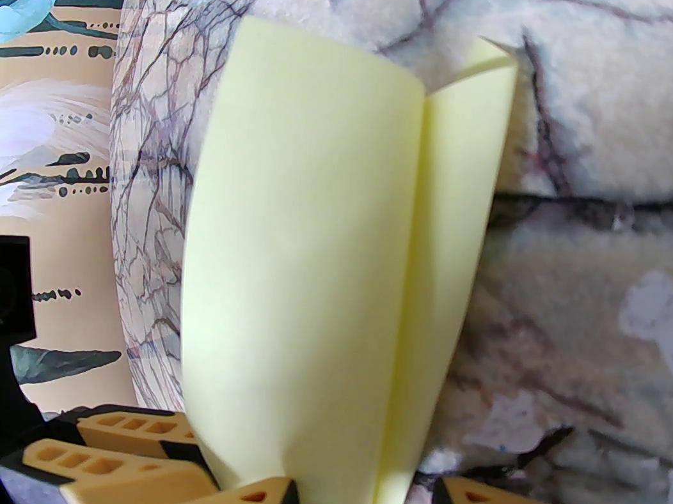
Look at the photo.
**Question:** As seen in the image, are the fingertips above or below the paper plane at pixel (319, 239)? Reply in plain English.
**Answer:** The fingertips appear below the paper plane at pixel (319, 239) in the image.

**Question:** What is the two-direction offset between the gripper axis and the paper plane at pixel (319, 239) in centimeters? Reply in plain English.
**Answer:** Roughly 1.1 cm to the left and 5.2 cm up.

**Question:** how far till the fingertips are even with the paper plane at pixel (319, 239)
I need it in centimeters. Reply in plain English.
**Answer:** Approximately 1.0 cm.

